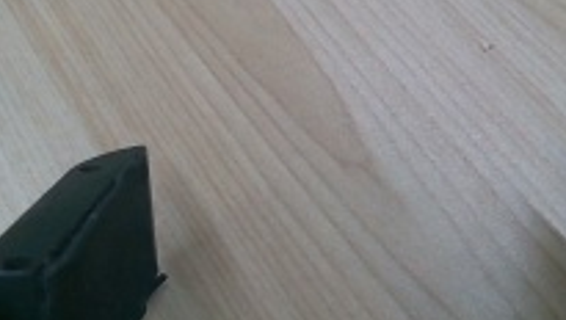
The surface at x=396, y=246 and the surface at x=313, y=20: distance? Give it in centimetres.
5.3 centimetres

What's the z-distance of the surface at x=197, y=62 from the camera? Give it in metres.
0.124 metres

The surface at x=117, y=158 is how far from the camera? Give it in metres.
0.084 metres

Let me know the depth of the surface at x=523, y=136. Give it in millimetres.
112 millimetres

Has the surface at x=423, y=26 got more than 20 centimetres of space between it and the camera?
no

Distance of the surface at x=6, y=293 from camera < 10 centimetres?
yes

